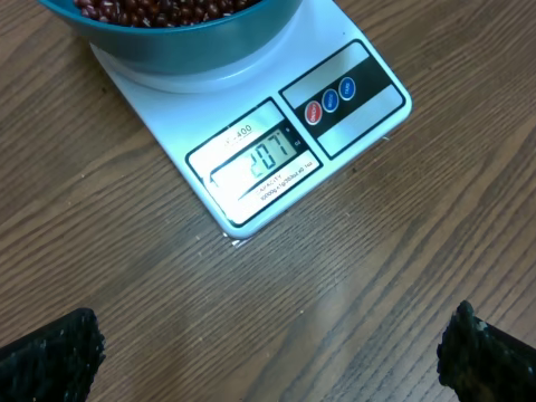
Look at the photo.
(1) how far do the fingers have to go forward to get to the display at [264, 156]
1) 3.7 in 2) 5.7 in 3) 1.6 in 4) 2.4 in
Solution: 2)
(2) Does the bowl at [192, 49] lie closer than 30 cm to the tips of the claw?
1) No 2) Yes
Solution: 2)
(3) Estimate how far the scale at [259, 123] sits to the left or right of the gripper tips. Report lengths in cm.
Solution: left 1.2 cm
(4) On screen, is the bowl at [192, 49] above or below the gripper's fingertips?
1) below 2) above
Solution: 2)
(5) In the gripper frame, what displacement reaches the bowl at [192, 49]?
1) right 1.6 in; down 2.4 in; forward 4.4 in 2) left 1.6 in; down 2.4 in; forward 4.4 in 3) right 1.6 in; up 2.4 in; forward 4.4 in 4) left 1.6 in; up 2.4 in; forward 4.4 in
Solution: 4)
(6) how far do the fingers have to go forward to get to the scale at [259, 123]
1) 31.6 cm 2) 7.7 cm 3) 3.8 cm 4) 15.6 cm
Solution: 4)
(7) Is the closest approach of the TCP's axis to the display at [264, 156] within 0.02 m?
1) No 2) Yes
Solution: 2)
